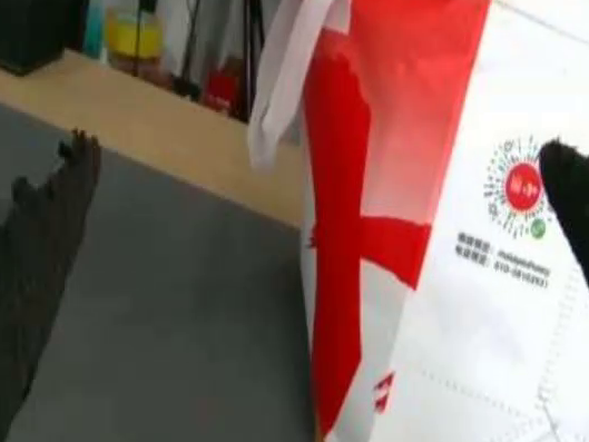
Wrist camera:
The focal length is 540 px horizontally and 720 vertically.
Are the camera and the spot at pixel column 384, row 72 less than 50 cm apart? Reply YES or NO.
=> YES
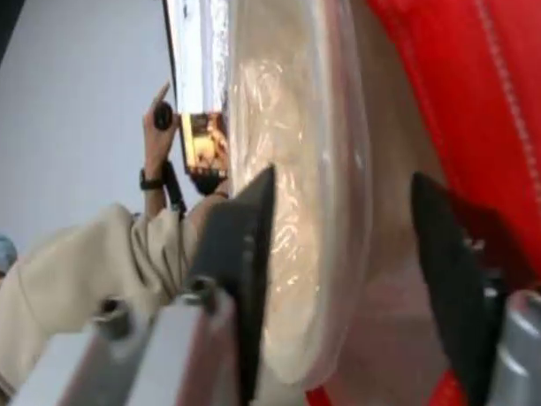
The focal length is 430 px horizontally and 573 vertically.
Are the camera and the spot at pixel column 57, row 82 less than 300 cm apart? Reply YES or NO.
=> NO
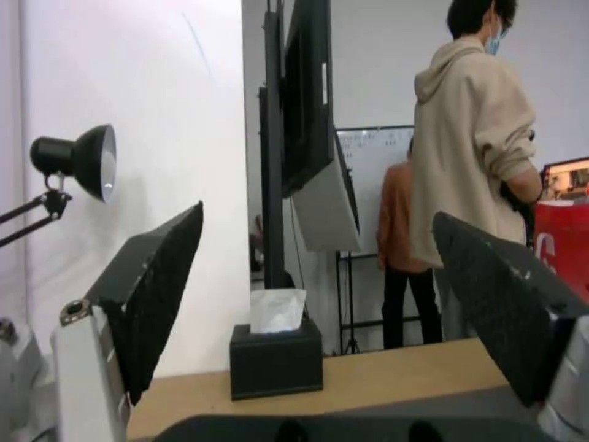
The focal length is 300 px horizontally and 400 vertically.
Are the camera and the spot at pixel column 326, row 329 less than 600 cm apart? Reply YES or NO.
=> YES
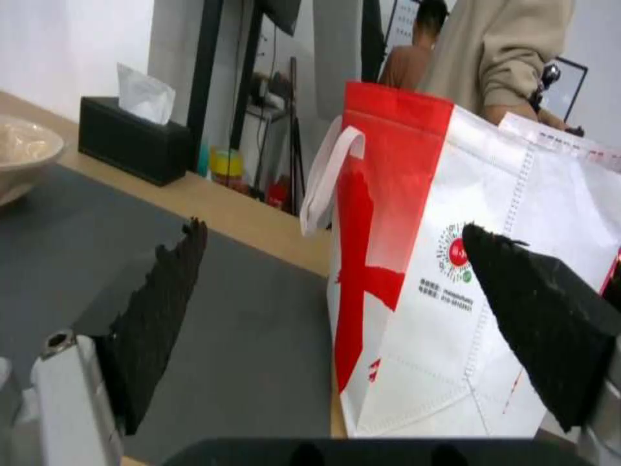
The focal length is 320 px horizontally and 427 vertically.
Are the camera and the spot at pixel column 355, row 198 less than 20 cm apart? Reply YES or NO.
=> NO
